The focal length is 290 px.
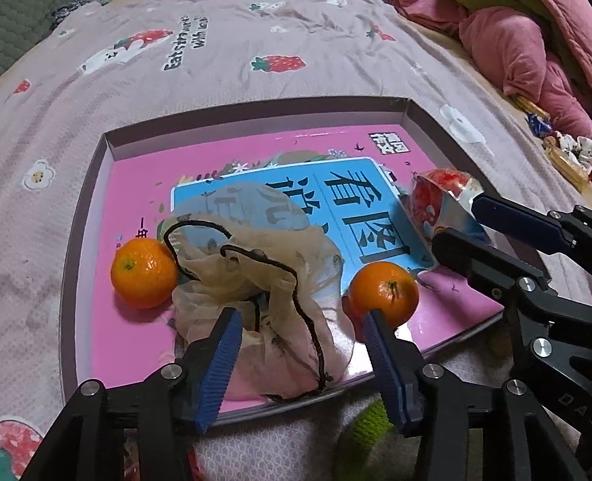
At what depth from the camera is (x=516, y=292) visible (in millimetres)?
81

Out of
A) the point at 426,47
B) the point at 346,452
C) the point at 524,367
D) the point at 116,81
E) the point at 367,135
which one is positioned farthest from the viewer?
the point at 426,47

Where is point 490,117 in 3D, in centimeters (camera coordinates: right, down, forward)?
(28.7, -18.3, 33.3)

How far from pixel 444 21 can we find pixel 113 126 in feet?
2.87

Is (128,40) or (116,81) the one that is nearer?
(116,81)

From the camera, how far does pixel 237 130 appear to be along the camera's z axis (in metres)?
0.24

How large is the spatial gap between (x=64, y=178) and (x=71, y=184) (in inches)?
0.55

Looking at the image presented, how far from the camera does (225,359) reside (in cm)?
9.4

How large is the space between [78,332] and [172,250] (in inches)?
2.97

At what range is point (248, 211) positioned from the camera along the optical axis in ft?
0.48

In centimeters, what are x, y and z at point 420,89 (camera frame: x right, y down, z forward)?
(17.2, -21.0, 34.0)

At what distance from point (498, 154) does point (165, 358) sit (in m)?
0.39

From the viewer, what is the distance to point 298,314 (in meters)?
0.12

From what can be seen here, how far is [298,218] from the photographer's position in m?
0.14

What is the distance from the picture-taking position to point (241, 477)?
0.11 m

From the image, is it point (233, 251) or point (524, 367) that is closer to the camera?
point (524, 367)

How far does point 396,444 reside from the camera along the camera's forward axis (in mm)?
122
